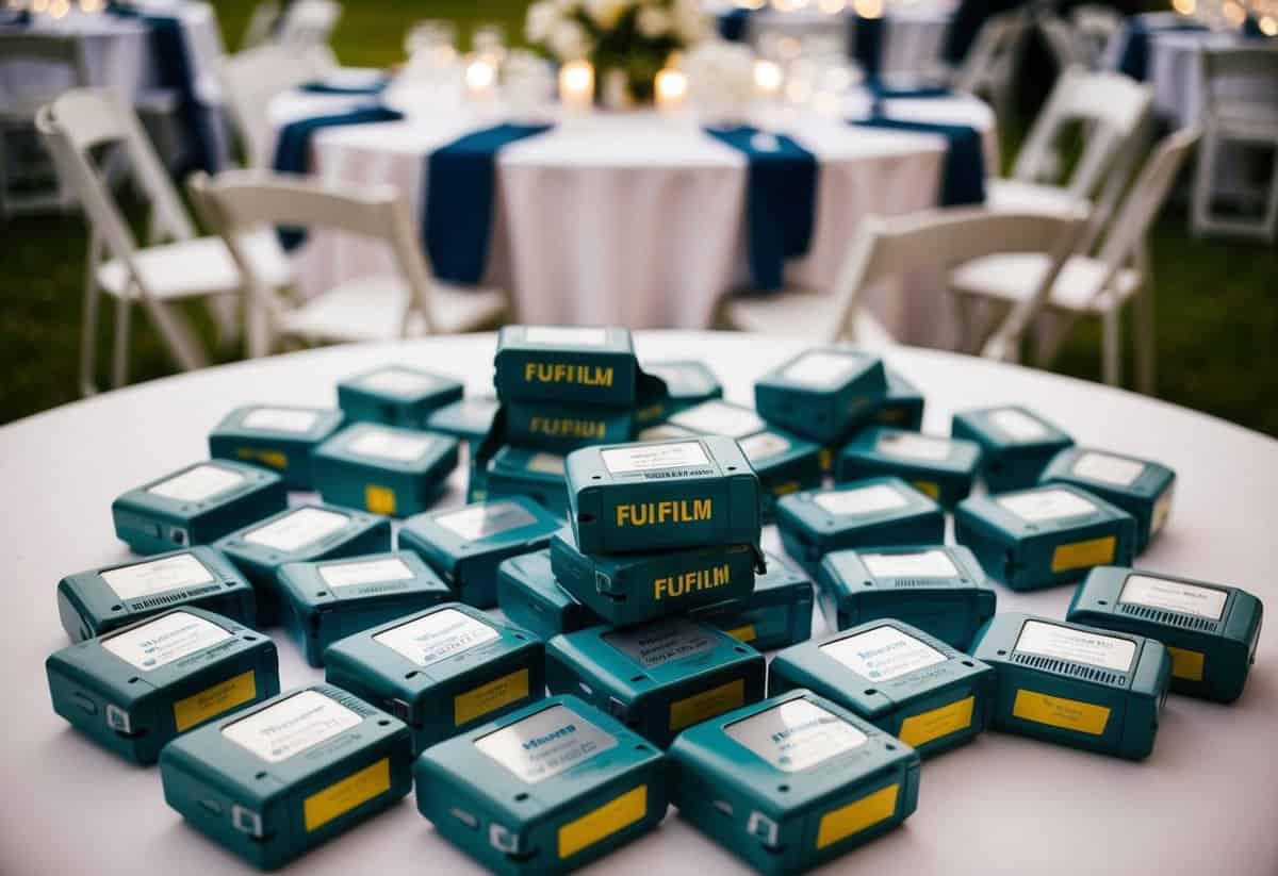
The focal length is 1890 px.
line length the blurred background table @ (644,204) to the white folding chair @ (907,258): 3.2 ft
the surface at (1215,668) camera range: 5.6 ft
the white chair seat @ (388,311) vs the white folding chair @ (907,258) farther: the white chair seat
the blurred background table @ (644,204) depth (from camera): 11.8 ft
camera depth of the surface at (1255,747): 5.4 ft
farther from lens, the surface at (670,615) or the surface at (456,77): the surface at (456,77)
